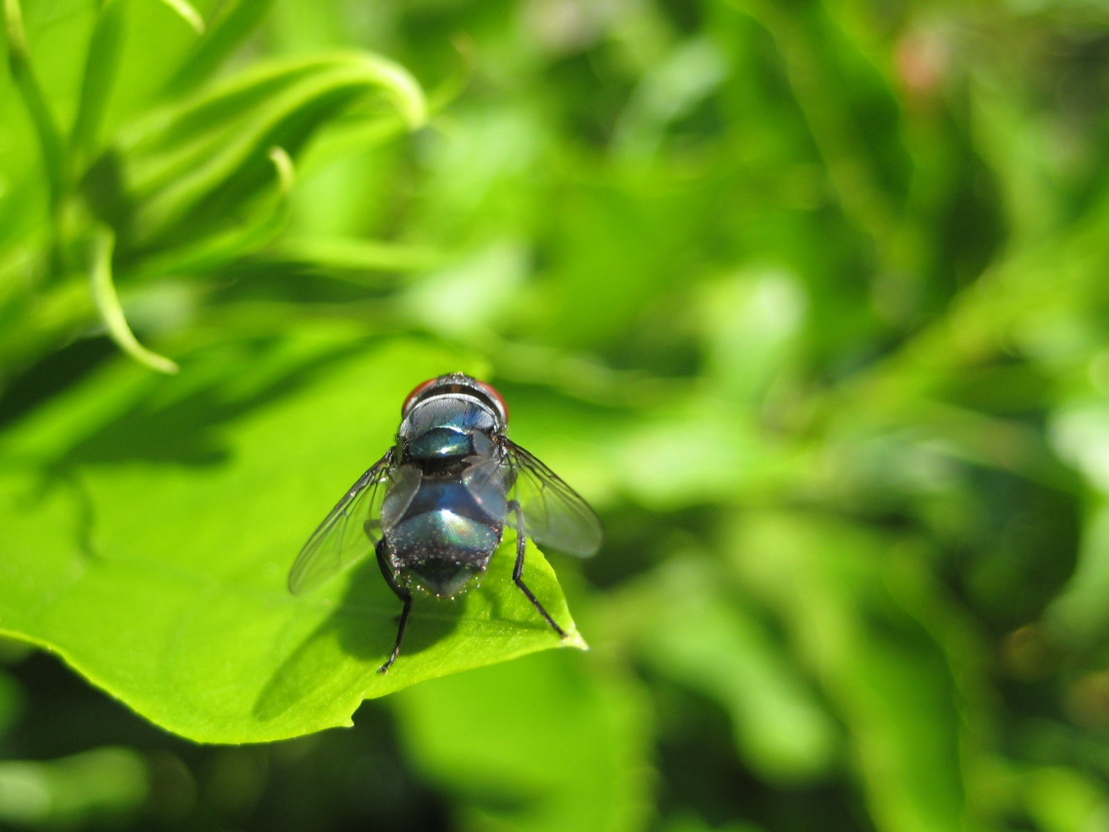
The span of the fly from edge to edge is 1.2 cm.
